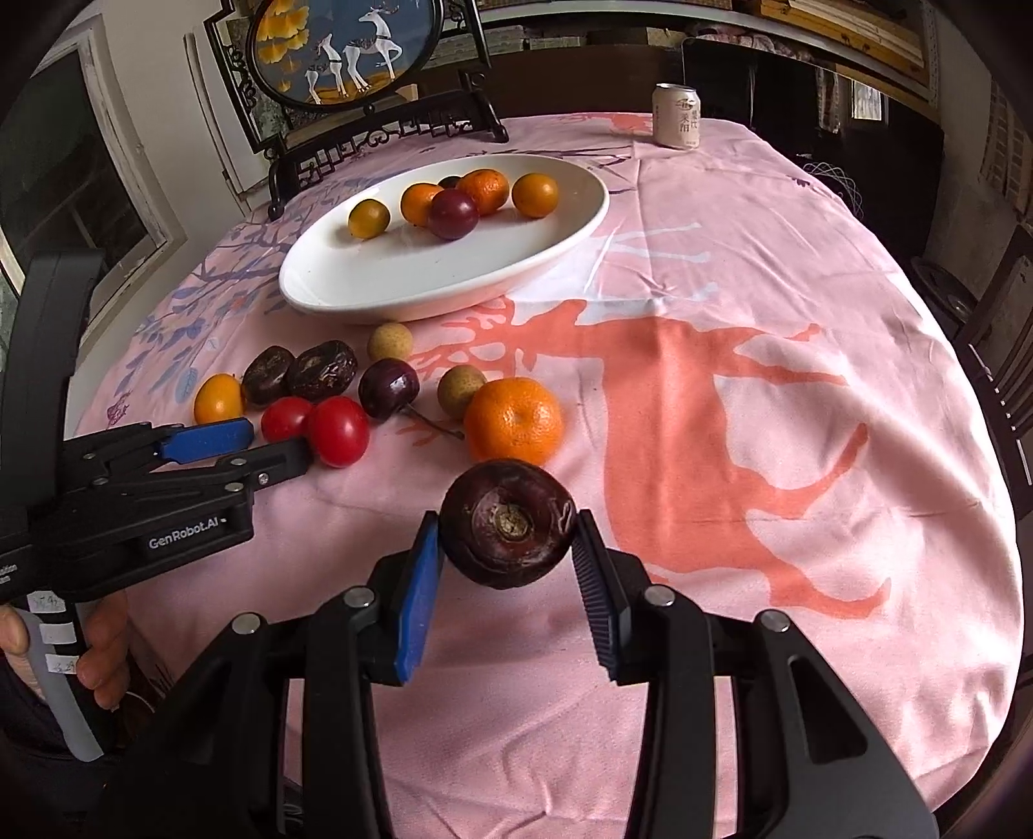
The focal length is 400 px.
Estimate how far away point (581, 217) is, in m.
0.25
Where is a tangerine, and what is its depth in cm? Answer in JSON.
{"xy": [514, 417], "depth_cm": 14.7}
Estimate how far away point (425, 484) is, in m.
0.17
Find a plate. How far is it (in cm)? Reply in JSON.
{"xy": [399, 275], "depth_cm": 26.3}
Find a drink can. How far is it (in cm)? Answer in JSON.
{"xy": [676, 103], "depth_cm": 34.4}
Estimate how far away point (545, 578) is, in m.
0.13
